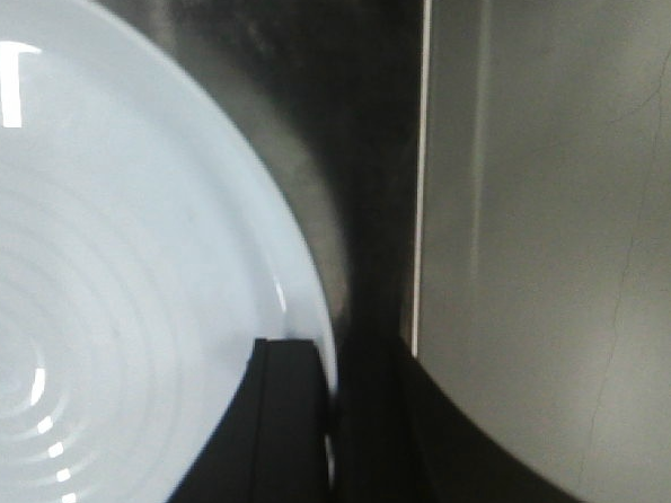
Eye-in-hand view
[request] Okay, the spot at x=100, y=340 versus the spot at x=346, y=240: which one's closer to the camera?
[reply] The spot at x=346, y=240.
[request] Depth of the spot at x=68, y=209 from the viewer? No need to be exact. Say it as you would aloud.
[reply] Thirteen centimetres.
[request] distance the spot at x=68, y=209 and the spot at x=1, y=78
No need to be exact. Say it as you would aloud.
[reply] Three centimetres.
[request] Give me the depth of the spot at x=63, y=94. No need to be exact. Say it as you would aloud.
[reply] Twelve centimetres.
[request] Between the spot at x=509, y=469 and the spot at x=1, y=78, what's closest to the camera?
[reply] The spot at x=509, y=469.
